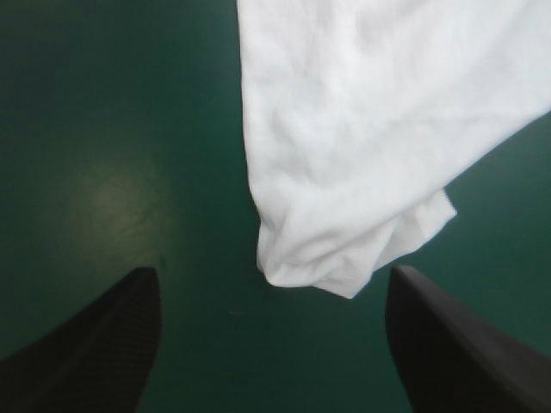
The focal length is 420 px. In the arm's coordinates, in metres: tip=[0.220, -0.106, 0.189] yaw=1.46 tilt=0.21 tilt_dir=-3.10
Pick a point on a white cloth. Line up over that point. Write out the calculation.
White cloth: pixel (375, 98)
Spot straight below the gripper: (281, 219)
Error right in the picture ≈ 0.048 m
Error up in the picture ≈ 0.059 m
Picture right, in the arm's axes = (cos(yaw), sin(yaw)) = (cos(1.46), sin(1.46)) = (0.111, 0.994)
Picture up, in the arm's axes = (-sin(yaw), cos(yaw)) = (-0.994, 0.111)
Move = error right × picture right + error up × picture up = 0.048 × (0.111, 0.994) + 0.059 × (-0.994, 0.111) = (-0.053, 0.054) m
New position = tip + move = (0.220, -0.106) + (-0.053, 0.054) = (0.167, -0.052) m
Distance to move = √((-0.053)² + 0.054²) = 0.076 m
Lined up before the move (within 0.02 m)? 0.076 ≥ 0.02, so no
